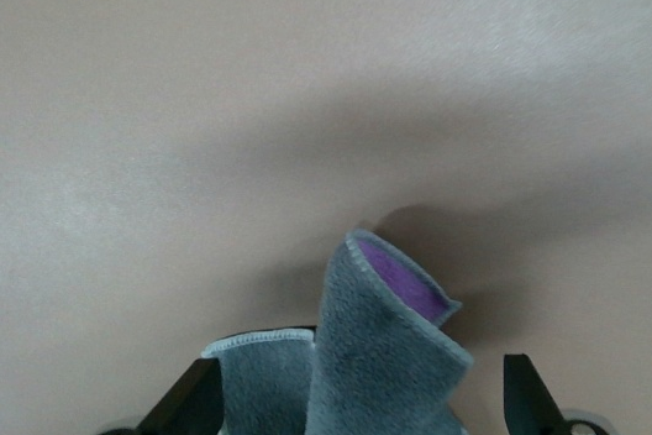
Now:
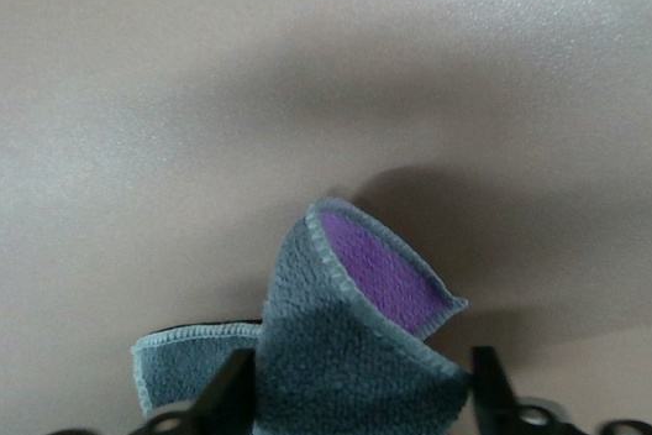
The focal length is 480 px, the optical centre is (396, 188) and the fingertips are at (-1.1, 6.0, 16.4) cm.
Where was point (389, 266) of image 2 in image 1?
[403, 279]
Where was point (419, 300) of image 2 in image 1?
[425, 305]
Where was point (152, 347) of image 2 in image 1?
[219, 351]
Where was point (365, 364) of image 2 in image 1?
[393, 338]
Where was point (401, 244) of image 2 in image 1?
[410, 262]
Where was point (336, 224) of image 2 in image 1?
[367, 243]
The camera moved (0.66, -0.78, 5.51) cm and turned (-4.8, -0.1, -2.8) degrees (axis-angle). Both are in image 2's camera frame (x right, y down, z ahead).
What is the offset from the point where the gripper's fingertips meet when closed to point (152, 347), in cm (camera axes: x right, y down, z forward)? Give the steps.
In image 1: (219, 351)
Lens distortion: small
Corrected for the turn = (219, 351) rotated by (4.8, 0.1, 2.8) degrees = (218, 299)
Shift in x = 218 - 152 = 66 px
Pixels from centre = 218 - 396 = -178 px
Depth = (focal length · move right - pixels from centre · move ahead) / shift = (480 · 0.66 - (-178) · 5.51) / 66 = (316.8 - (-980.78)) / 66 = 1297.58 / 66 = 19.7 cm
Right of the camera ≈ -10.2 cm
Down from the camera ≈ 6.6 cm
From the fingertips = (right, down, depth) - fingertips = (-10.2, 6.6, 19.7) - (-1.1, 6.0, 16.4) = (-9.1, 0.6, 3.3) cm
Between the fingers? no
